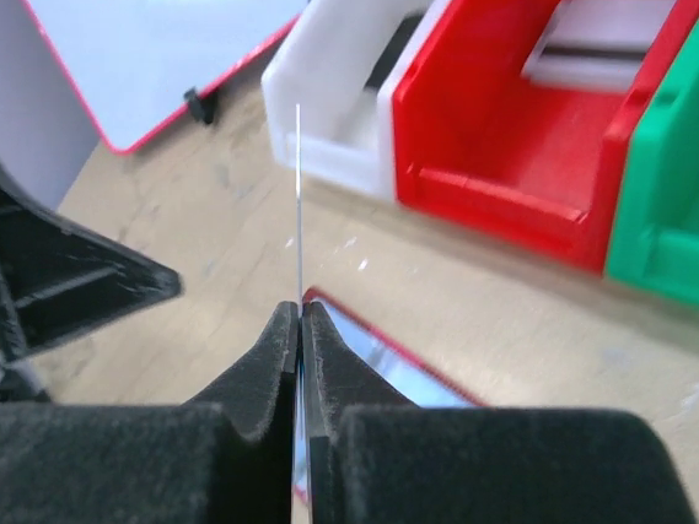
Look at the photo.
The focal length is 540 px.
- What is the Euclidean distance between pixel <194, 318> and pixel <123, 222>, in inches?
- I get 7.4 inches.
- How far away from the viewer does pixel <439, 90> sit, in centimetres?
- The camera is 29.7 centimetres from pixel <439, 90>.
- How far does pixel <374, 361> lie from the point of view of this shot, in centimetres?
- It's 31.6 centimetres away.
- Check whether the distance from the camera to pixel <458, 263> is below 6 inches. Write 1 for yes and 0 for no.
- 0
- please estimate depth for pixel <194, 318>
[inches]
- 16.5 inches from the camera.
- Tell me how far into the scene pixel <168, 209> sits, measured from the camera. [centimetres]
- Close to 50.4 centimetres.
